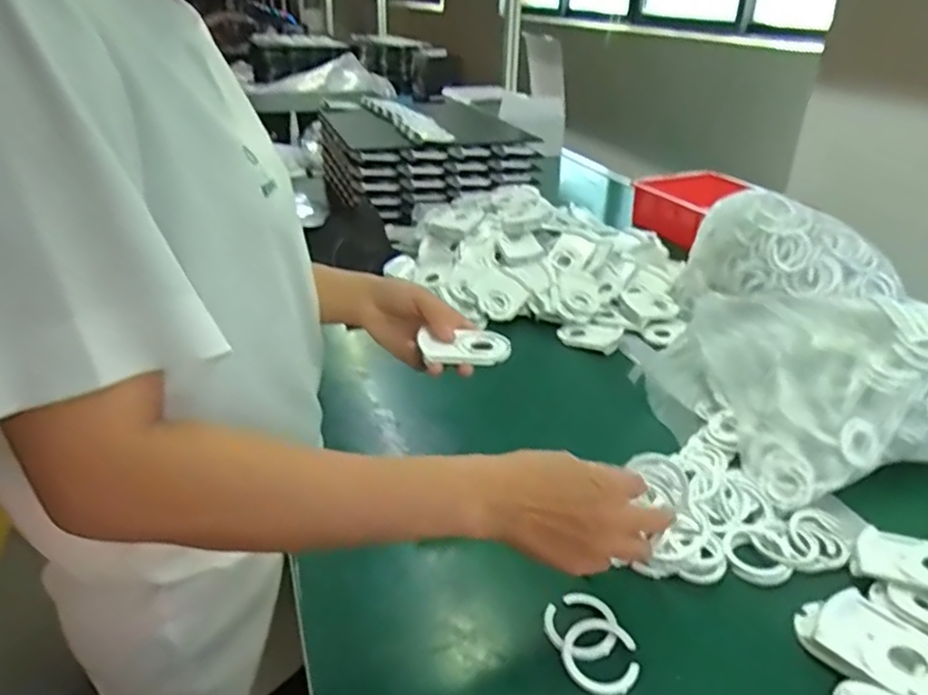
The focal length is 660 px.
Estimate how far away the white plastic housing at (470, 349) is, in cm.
61.5
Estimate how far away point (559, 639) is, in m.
0.477
